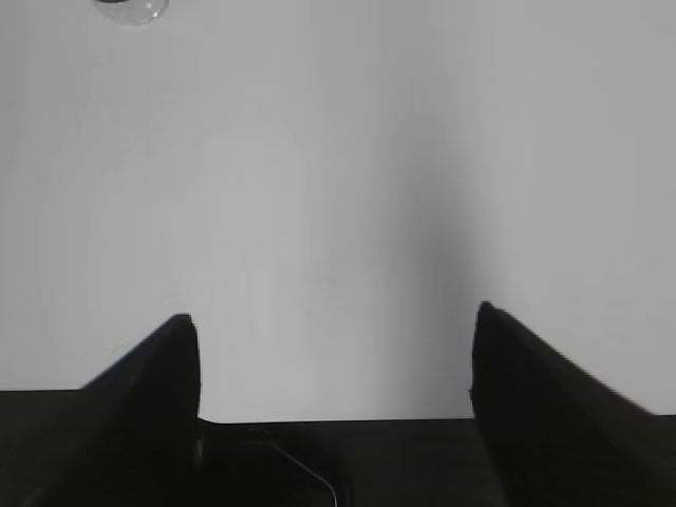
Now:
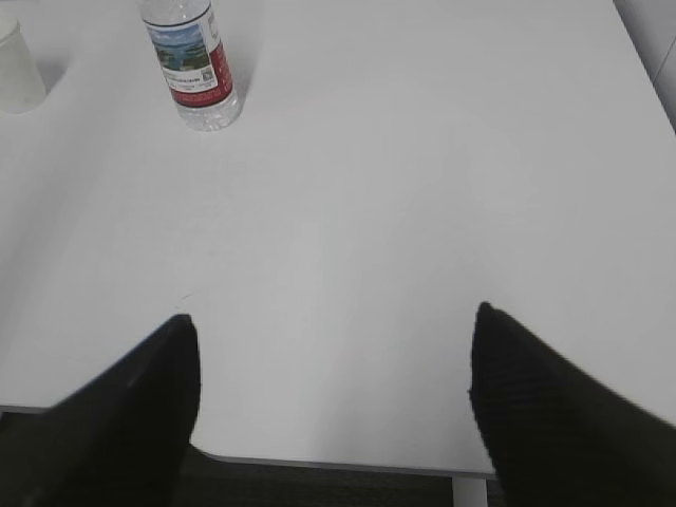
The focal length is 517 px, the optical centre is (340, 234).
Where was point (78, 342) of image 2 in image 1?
[56, 316]
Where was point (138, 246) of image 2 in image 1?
[92, 196]
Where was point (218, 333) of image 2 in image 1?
[201, 296]
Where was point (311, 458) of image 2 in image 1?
[311, 419]
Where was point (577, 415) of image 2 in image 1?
on the gripper
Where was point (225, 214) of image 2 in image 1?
[184, 147]
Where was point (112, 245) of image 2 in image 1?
[62, 196]
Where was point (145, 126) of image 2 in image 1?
[61, 20]
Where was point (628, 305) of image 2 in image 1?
[628, 234]
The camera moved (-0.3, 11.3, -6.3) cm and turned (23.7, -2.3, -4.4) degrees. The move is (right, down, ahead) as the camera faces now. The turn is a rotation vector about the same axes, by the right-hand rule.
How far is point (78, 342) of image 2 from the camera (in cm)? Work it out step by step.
In image 1: (56, 316)
Lens distortion: small
Without the rotation = (56, 316) rotated by (-23.7, 2.3, 4.4) degrees = (25, 534)
Disparity in y = 534 - 342 = 192 px
Pixels from centre = 534 - 234 = 300 px
Depth = (focal length · move down - pixels from centre · move ahead) / disparity = (517 · 11.3 - 300 · (-6.3)) / 192 = (5842.1 - (-1890)) / 192 = 7732.1 / 192 = 40.3 cm
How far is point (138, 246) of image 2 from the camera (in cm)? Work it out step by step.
In image 1: (92, 196)
Lens distortion: small
Without the rotation = (92, 196) rotated by (-23.7, 2.3, 4.4) degrees = (101, 396)
Disparity in y = 396 - 246 = 150 px
Pixels from centre = 396 - 234 = 162 px
Depth = (focal length · move down - pixels from centre · move ahead) / disparity = (517 · 11.3 - 162 · (-6.3)) / 150 = (5842.1 - (-1020.6)) / 150 = 6862.7 / 150 = 45.8 cm
